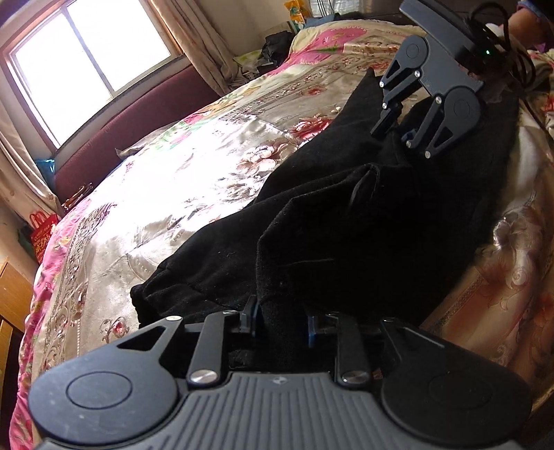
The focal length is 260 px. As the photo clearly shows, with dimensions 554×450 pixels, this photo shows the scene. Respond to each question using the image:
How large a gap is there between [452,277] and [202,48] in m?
2.321

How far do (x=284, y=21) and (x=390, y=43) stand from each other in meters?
1.401

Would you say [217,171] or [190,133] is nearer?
[217,171]

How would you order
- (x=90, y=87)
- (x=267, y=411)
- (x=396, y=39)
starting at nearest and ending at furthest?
(x=267, y=411)
(x=396, y=39)
(x=90, y=87)

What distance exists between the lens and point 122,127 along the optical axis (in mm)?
1621

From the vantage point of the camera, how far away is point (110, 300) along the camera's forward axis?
1.010 ft

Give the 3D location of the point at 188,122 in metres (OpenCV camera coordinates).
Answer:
(-0.387, -0.516, 0.984)

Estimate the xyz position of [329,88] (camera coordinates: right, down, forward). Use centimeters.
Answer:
(14.4, -43.0, 62.4)

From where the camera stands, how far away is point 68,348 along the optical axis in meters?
0.288

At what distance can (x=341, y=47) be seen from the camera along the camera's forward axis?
2.585 feet

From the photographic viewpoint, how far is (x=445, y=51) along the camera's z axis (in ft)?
0.466

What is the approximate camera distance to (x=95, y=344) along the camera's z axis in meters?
0.261

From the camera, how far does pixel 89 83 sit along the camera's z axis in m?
1.456

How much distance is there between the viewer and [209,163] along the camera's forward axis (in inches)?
20.13

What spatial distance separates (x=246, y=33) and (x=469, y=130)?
245.6 centimetres

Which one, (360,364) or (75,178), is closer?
(360,364)

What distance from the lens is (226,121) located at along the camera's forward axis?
0.702m

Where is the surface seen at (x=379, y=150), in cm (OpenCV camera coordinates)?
(10.7, -9.7, 24.6)

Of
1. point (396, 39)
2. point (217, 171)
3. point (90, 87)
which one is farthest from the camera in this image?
point (90, 87)

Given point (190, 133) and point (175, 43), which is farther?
point (175, 43)

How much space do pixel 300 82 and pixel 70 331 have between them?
90.7cm

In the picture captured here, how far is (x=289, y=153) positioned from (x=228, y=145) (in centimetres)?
20.4

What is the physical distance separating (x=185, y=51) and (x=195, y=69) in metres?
0.191
